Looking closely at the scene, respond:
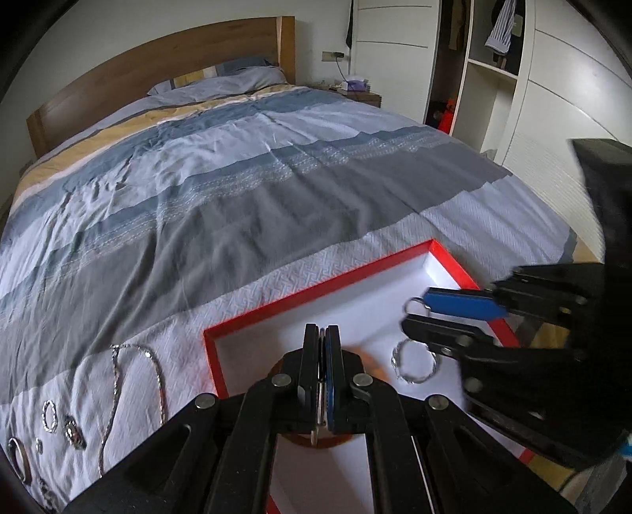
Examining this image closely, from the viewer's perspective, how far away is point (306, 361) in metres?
0.09

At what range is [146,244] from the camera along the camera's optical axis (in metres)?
0.25

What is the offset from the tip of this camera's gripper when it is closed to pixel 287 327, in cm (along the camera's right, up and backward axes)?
(-2.6, -1.1, -5.7)

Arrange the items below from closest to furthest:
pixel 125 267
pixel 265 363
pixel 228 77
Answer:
pixel 265 363, pixel 125 267, pixel 228 77

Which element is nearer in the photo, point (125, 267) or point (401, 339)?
point (401, 339)

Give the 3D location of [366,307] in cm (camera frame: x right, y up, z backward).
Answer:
(3.8, -3.2, -20.2)

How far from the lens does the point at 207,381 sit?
0.16 meters

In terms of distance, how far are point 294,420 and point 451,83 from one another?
174.3cm

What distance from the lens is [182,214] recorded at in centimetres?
28.5

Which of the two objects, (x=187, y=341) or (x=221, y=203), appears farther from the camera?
(x=221, y=203)

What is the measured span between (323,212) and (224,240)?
4.56 inches

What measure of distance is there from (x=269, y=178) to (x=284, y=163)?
53mm

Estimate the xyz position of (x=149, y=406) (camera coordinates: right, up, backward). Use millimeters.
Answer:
(-140, -111, -137)

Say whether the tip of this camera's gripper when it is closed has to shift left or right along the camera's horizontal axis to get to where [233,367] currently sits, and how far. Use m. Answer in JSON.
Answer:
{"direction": "left", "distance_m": 0.066}

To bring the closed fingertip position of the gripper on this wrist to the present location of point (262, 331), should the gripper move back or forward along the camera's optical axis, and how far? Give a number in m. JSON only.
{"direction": "forward", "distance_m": 0.045}

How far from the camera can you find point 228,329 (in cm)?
15.8

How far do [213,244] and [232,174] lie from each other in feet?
0.53

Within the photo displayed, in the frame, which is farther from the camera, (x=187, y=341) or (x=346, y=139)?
(x=346, y=139)

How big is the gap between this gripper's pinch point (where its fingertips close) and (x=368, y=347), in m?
0.07

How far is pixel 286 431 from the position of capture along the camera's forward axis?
6.7cm

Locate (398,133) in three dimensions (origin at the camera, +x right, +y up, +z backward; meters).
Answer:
(0.177, 0.310, -0.474)

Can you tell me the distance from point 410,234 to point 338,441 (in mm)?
216

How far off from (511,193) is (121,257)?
0.63 meters

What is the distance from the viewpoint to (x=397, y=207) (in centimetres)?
28.9

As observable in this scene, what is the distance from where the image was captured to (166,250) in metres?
0.24

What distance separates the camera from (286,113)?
599 millimetres

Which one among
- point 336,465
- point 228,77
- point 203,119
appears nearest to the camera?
point 336,465
